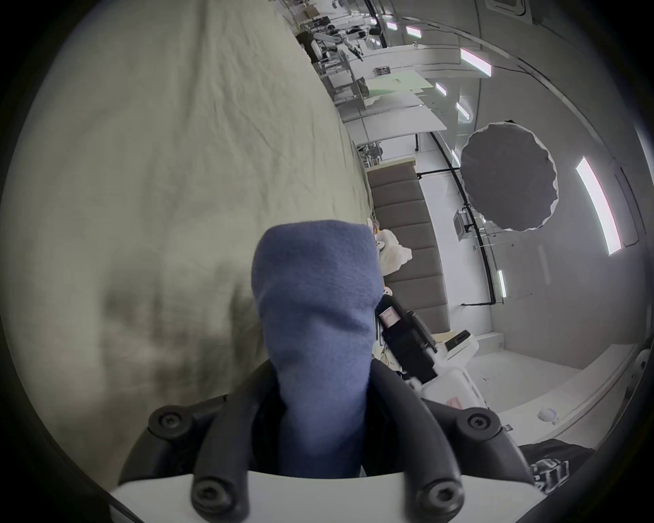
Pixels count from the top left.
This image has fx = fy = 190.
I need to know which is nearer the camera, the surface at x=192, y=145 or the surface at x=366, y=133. the surface at x=192, y=145
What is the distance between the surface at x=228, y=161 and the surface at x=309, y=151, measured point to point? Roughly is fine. approximately 232 millimeters
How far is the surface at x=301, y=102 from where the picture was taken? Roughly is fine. approximately 331 millimeters
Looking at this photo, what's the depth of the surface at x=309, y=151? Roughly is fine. approximately 327 millimeters
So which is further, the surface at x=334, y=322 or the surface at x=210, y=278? the surface at x=210, y=278
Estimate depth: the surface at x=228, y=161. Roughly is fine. approximately 137 millimeters
